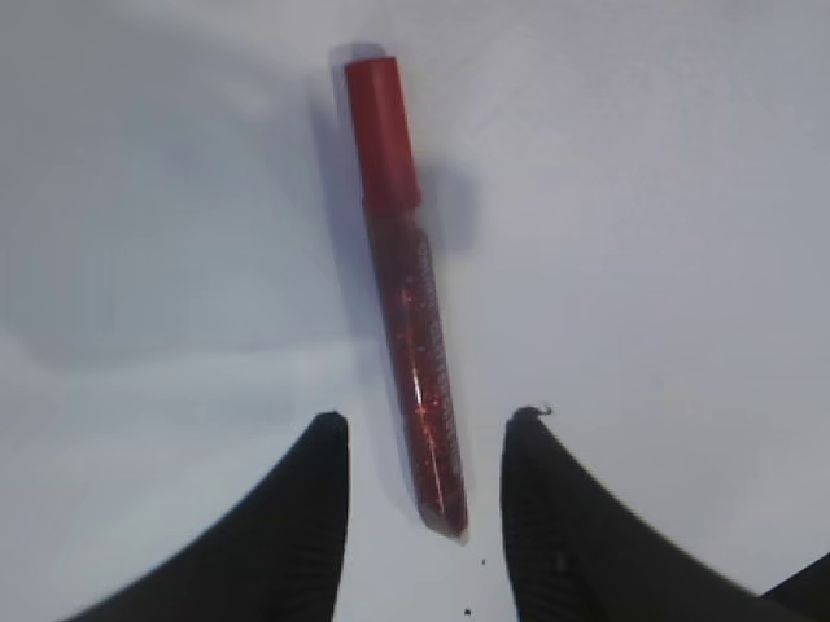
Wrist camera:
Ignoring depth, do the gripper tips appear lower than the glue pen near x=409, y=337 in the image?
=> yes
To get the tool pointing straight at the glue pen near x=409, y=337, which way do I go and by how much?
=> 0.004 metres to the left; 0.005 metres up
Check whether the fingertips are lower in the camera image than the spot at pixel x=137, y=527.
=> no
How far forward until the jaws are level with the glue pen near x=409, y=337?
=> 0.042 metres
